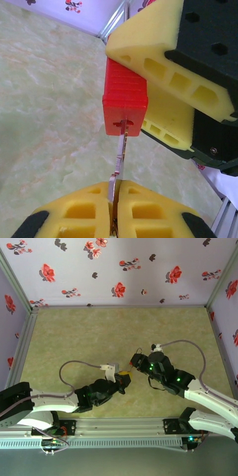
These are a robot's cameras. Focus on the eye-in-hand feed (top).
I'd like to know which is nearer the camera: point (4, 231) or the thin metal key at (121, 151).
the thin metal key at (121, 151)
Depth difference? point (148, 141) vs. point (10, 192).
281 mm
From the camera, how far is point (140, 28)?
83 mm
Checking: how far is point (213, 116) from my camera right now?
83 mm
